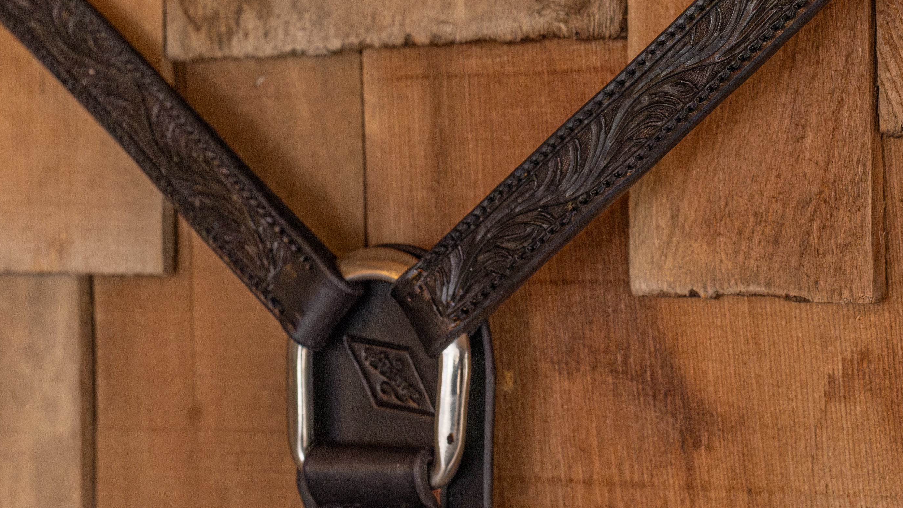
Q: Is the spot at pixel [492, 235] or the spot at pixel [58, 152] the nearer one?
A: the spot at pixel [492, 235]
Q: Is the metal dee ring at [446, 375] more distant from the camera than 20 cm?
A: yes
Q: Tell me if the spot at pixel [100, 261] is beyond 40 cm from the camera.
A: yes
